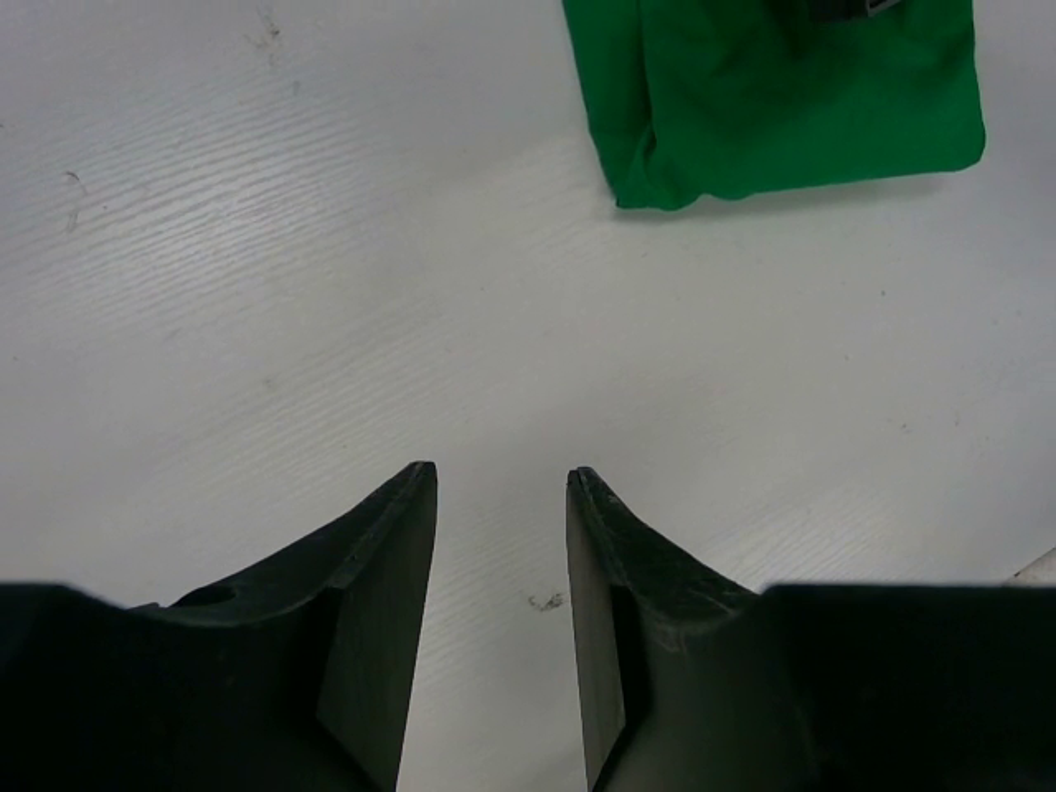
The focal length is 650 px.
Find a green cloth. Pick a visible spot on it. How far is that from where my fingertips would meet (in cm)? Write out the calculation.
Where the fingertips would meet: at (497, 479), depth ≈ 14.9 cm
Green cloth: at (716, 98), depth ≈ 26.7 cm
Ahead = object depth - fingertip depth = 26.7 - 14.9 = 11.8 cm
Right of the fingertips ≈ 8.7 cm
Down from the fingertips ≈ -14.6 cm
Distance = sqrt(ahead^2 + right^2 + down^2) = sqrt(11.8^2 + 8.7^2 + (-14.6)^2) = 20.7 cm
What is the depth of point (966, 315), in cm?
34.9
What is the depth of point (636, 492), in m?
0.31
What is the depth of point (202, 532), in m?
0.27
